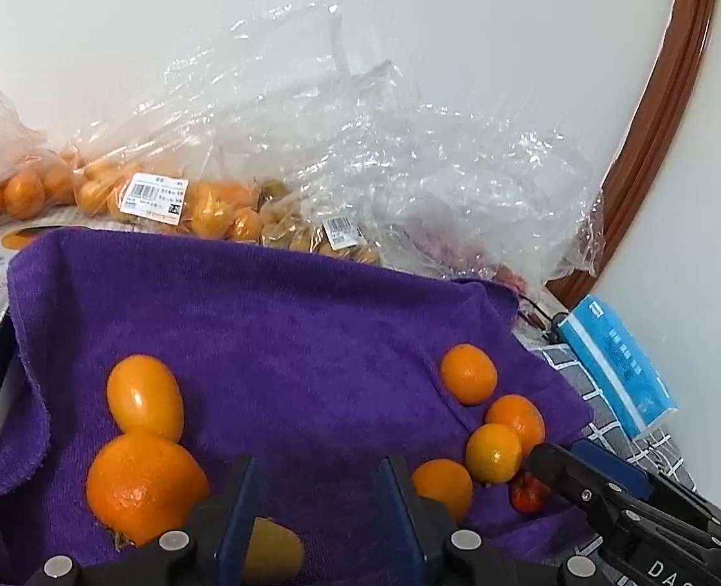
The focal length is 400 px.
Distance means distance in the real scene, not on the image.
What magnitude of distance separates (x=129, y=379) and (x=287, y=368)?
0.314ft

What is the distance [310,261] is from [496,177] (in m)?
0.170

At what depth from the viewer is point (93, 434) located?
0.130m

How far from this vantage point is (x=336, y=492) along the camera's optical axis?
0.523ft

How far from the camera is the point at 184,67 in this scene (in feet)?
0.866

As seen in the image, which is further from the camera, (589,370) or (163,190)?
(589,370)

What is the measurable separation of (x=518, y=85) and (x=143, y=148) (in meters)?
0.437

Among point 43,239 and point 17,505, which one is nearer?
point 17,505

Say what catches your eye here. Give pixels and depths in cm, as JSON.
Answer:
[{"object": "purple towel", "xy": [262, 356], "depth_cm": 21.2}, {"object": "yellow fruit", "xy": [271, 552], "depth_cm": 10.6}, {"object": "red fruit", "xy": [529, 494], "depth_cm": 18.5}, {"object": "large orange", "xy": [143, 488], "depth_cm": 9.3}]

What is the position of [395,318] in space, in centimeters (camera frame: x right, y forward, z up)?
(2.6, 29.6, -1.9)

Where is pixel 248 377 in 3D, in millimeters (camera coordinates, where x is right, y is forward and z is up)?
(-58, 195, -43)

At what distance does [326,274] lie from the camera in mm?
272

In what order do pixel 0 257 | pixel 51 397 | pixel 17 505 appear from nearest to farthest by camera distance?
pixel 17 505 → pixel 51 397 → pixel 0 257

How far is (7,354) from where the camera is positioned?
0.116 m

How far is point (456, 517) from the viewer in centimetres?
14.9

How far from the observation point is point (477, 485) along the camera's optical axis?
7.67 inches

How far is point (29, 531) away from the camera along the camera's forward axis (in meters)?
0.083

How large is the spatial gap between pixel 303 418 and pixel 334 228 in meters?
0.182
